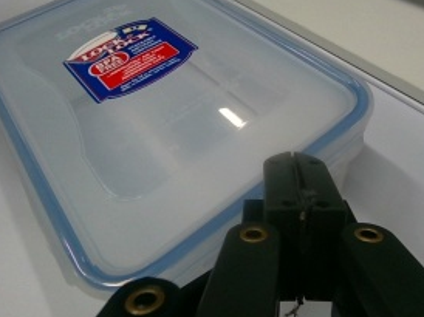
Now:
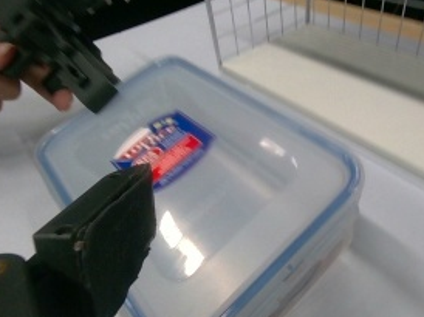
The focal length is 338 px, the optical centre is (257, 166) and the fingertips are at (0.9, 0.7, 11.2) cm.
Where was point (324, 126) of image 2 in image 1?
[323, 46]
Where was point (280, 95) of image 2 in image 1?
[271, 9]
